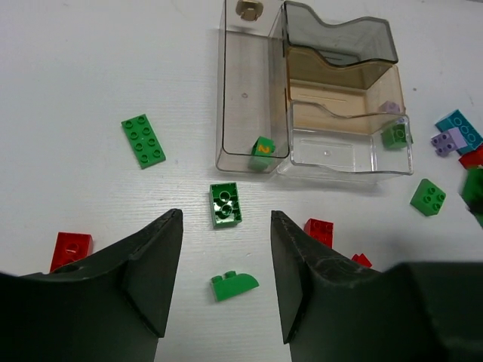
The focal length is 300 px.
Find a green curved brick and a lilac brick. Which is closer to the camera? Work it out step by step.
Green curved brick: at (229, 286), depth: about 31.3 cm
Lilac brick: at (448, 141), depth: about 43.9 cm
Compare the depths: 31.3 < 43.9
Closer to the camera: green curved brick
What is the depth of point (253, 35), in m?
0.450
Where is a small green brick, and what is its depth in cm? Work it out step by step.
Pixel: (223, 194)
Edge pixels: (222, 184), (228, 225)
Span in the image = sqrt((228 - 222)^2 + (225 - 184)^2) = 41 px
Real span: about 5.0 cm
Depth = focal length * real span / span in the image = 300 * 5.0 / 41 = 36.6 cm
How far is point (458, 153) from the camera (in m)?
0.466
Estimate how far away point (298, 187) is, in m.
0.396
